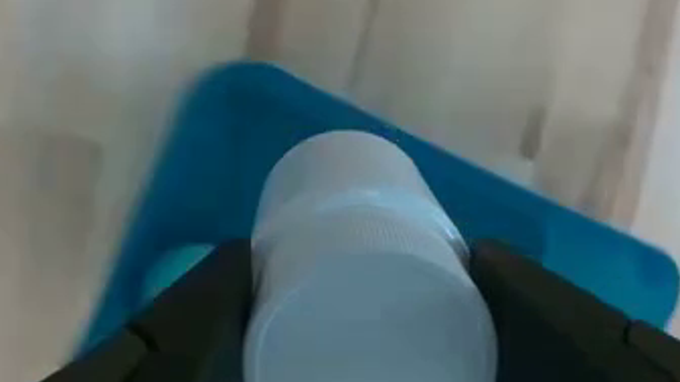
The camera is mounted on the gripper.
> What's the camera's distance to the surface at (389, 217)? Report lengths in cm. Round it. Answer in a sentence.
The picture puts the surface at (389, 217) at a depth of 9 centimetres.
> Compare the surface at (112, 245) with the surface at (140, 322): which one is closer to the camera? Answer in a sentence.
Of the surface at (112, 245) and the surface at (140, 322), the one in front from the camera's view is the surface at (140, 322).
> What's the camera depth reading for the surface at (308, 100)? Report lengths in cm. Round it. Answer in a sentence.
From where the picture was taken, the surface at (308, 100) is about 26 centimetres away.
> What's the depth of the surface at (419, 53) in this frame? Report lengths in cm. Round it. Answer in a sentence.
Seen from the camera, the surface at (419, 53) lies at a depth of 26 centimetres.
